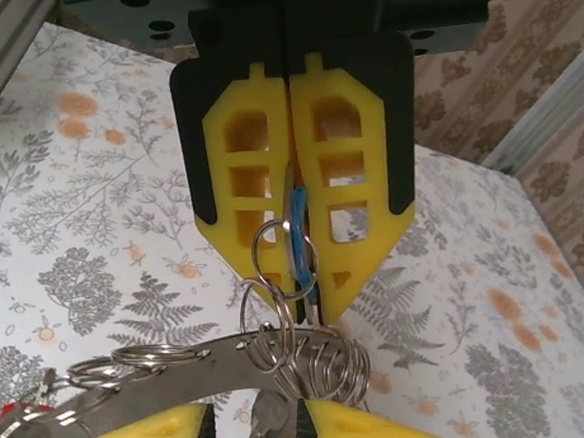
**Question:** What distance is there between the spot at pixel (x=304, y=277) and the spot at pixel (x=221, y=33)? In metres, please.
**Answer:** I get 0.058 metres.

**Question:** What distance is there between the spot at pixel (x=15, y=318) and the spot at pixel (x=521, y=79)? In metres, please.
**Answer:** I get 0.755 metres.

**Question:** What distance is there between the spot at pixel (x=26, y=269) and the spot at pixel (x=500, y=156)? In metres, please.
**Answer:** I get 0.763 metres.

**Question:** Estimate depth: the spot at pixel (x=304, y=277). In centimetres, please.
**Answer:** Roughly 11.5 centimetres.

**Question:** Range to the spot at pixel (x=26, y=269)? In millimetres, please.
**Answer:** Approximately 337 millimetres.

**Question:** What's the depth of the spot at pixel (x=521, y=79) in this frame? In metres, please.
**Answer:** About 0.778 metres from the camera.

